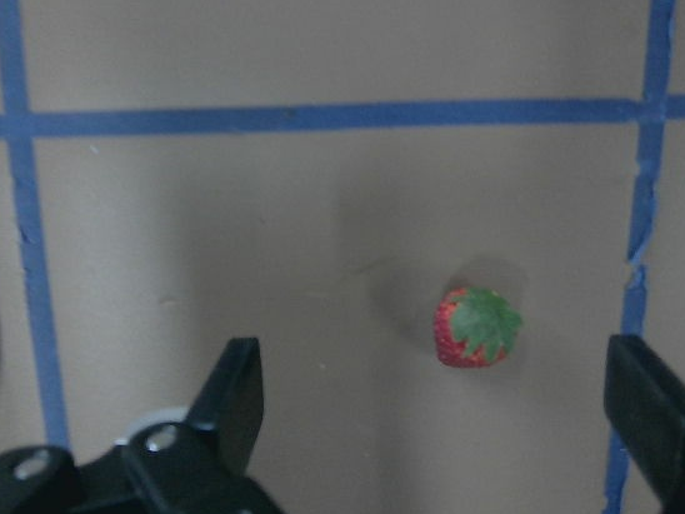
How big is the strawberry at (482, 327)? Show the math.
Physical size ≈ 3.1 cm
Endpoints: (434, 327), (518, 327)
Size in the image = 518 - 434 = 84 px
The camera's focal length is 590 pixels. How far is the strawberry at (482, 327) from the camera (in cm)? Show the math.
Depth = focal length * physical size / size in the image = 590 * 3.1 / 84 = 21.8 cm
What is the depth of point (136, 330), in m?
0.235
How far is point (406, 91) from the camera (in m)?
0.219
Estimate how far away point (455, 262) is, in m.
0.233
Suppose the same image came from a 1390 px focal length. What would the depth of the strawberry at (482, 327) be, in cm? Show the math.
Depth = focal length * physical size / size in the image = 1390 * 3.1 / 84 = 51.3 cm
